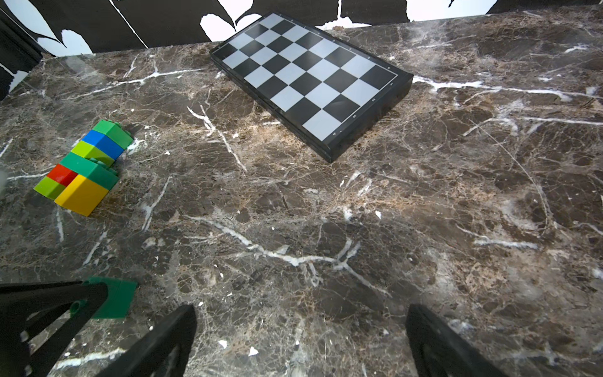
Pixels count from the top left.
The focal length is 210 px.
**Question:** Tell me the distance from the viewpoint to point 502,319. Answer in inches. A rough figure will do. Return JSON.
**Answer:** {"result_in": 7}

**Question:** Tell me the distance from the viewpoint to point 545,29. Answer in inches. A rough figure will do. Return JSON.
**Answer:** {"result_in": 12}

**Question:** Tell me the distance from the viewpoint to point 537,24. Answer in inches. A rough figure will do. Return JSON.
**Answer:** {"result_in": 12}

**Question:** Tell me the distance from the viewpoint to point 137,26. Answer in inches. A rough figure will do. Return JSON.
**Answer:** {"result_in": 18}

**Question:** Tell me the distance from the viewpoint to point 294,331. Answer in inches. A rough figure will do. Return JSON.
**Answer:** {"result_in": 7}

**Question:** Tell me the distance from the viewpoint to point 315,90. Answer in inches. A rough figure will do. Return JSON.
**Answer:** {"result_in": 11}

